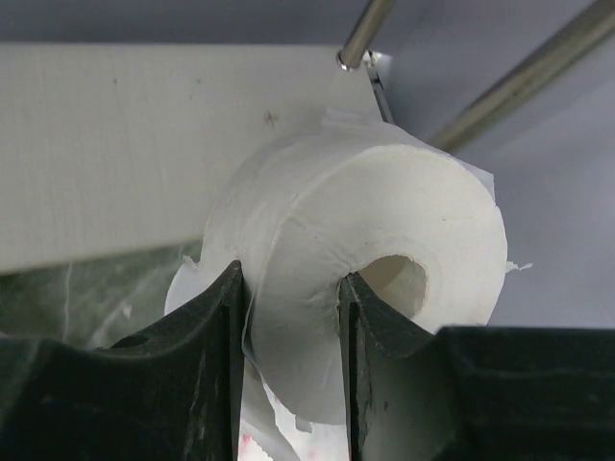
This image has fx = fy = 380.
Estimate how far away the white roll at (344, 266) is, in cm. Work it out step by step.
True size ~ 9.7 cm
Edge pixels: (259, 370), (439, 152)
Apparent size = sqrt((439 - 259)**2 + (370 - 152)**2) = 283 px
Distance = focal length * true size / apparent size = 380 * 9.7 / 283 = 13.0 cm
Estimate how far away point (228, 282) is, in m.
0.118
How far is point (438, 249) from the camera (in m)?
0.142
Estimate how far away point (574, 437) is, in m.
0.029
